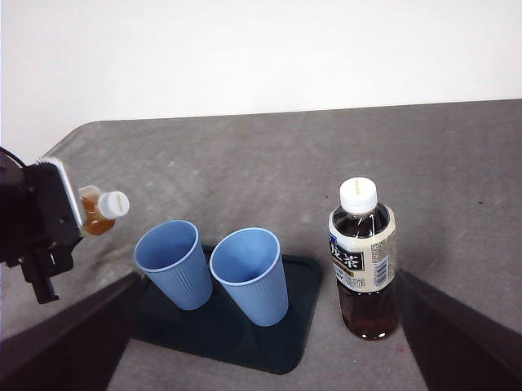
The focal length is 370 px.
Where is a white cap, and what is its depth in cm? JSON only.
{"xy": [357, 191], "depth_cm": 31.1}
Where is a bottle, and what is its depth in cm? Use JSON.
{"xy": [361, 226], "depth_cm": 31.6}
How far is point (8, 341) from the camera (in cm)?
8.0
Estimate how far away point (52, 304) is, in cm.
57.2
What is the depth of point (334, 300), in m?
0.469
